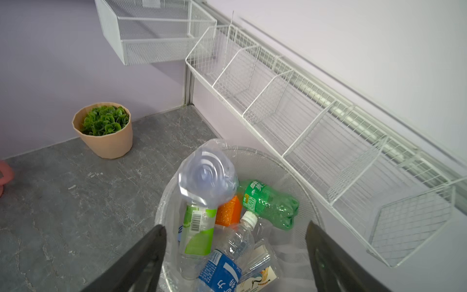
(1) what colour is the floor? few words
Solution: dark grey
(2) Would you say the green bottle located at column 267, row 202 is left or right of the gripper?
Solution: right
(3) How far does the hand have to reach forward to get level with the green bottle located at column 267, row 202 (millimeters)? No need to be exact. Write numbers in words.
Solution: one hundred seventy millimetres
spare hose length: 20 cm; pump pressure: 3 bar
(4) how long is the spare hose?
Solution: The spare hose is 20 cm long.
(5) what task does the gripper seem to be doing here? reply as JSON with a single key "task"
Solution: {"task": "picking items out of or placing items into a clear round bin"}
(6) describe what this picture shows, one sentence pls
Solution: A wrist camera looks down at a clear round bin holding bottles and other packaging on a grey floor, with a potted plant to the left and white wire racks along the wall.
